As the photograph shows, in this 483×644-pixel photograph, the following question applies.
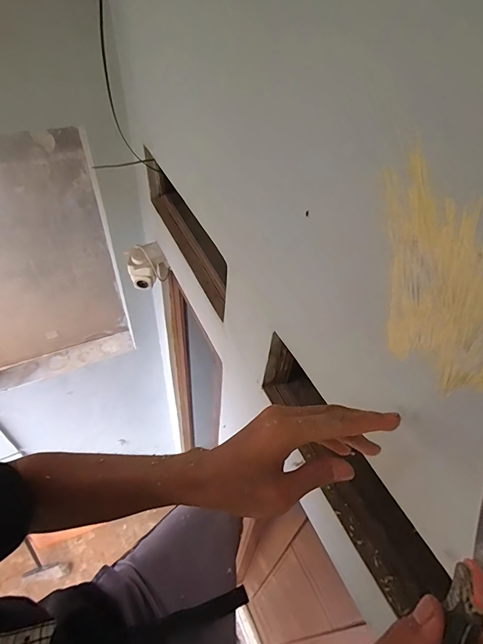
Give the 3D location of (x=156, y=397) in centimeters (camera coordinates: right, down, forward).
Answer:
(-39.2, 34.6, 171.7)

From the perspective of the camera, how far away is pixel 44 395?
1531 millimetres

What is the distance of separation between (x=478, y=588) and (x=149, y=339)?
58.52 inches

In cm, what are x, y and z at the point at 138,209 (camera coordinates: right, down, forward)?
(-34.3, -37.4, 125.1)

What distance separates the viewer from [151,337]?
1.578 m

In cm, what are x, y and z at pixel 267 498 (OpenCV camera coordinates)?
(1.9, 12.8, 27.1)

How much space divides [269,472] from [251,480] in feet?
0.049

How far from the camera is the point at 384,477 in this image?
340mm

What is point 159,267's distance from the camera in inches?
42.56

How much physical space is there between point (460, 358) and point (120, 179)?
1.126m

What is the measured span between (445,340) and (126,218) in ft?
3.922

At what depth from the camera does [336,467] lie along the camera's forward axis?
28.0 cm

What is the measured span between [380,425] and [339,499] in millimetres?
292

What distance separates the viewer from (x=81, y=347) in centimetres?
159.5

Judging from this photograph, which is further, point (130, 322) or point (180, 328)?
point (130, 322)

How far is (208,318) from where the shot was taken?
1.492 m

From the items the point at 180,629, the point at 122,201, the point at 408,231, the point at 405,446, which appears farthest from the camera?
the point at 122,201

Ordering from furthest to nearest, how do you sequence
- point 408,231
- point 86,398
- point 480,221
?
1. point 86,398
2. point 408,231
3. point 480,221

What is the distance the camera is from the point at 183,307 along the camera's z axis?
127.0 centimetres

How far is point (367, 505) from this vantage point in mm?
503

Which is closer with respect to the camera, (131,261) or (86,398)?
(131,261)

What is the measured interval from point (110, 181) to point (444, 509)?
1155mm

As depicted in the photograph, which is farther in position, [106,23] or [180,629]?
[106,23]
